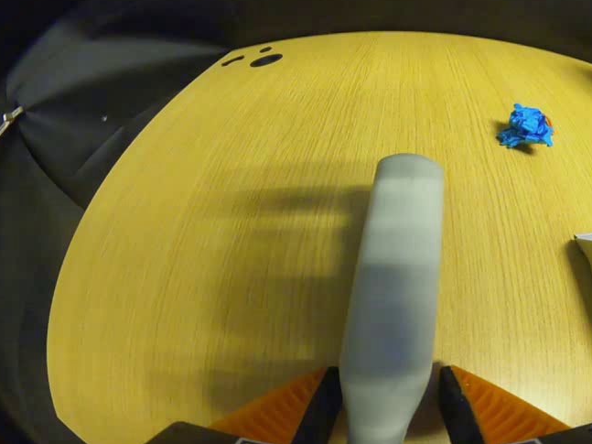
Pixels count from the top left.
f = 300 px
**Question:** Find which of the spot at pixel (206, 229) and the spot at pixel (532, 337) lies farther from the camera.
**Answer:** spot at pixel (206, 229)

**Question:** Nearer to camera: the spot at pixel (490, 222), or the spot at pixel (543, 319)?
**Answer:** spot at pixel (543, 319)

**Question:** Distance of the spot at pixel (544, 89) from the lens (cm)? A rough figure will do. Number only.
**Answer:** 23

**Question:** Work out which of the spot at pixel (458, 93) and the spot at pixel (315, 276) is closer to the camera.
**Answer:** spot at pixel (315, 276)

